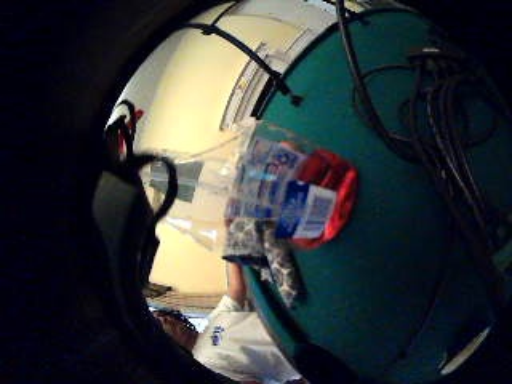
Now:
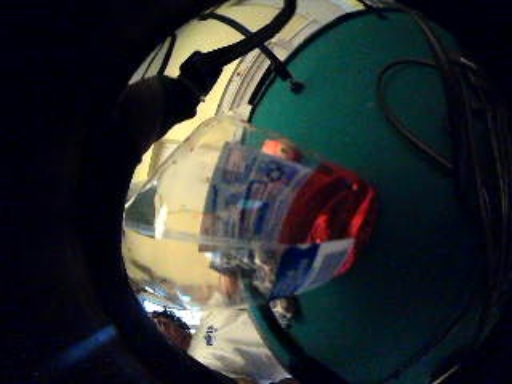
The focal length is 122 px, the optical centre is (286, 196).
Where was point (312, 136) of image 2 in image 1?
[311, 142]
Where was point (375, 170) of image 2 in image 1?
[356, 161]
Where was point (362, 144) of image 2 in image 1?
[347, 144]
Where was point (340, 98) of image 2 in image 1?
[330, 109]
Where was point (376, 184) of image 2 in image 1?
[358, 171]
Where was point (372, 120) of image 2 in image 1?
[353, 125]
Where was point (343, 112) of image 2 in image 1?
[333, 121]
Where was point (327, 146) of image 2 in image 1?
[322, 148]
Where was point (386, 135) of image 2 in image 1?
[363, 134]
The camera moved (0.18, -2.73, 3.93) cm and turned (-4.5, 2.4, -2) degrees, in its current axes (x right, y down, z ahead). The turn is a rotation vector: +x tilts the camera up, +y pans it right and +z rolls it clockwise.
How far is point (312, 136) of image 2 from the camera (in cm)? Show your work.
Same point in image 1: (311, 142)
Lens distortion: small
Corrected for the turn = (311, 142) rotated by (4.5, -2.4, 2) degrees = (309, 131)
Disparity in y = 131 − 136 = -5 px, too small to triangulate
Depth by eye ≈ 18.2 cm
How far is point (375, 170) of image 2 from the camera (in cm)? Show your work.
Same point in image 1: (356, 161)
Lens distortion: too large to triangulate
Depth by eye ≈ 9.4 cm
